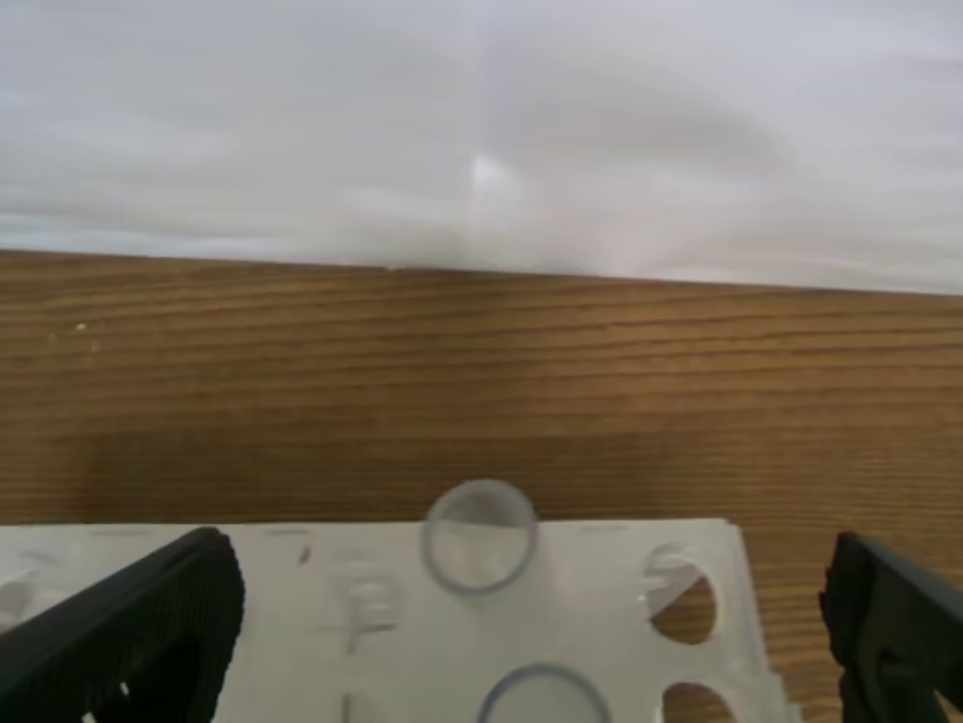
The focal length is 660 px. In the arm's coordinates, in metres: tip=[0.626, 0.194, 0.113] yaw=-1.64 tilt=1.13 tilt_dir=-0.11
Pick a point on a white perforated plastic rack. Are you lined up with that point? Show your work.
White perforated plastic rack: at (370, 645)
Going straight down, the gripper lands at: (516, 626)
Offset right in the image ~ -0.028 m
Offset up in the image ~ -0.005 m
Image right, in the arm's axes = (cos(yaw), sin(yaw)) = (cos(-1.64), sin(-1.64)) = (-0.069, -0.998)
Image up, in the arm's axes = (-sin(yaw), cos(yaw)) = (0.998, -0.069)
Move = offset right * image right + offset up * image up = -0.028 * (-0.069, -0.998) + (-0.005) * (0.998, -0.069) = (-0.003, 0.028) m
Goal = tip + move = (0.626, 0.194) + (-0.003, 0.028) = (0.623, 0.222) m
Distance to move = sqrt((-0.003)**2 + 0.028**2) = 0.028 m
Lined up (within 0.02 m)? 0.028 >= 0.02, so no
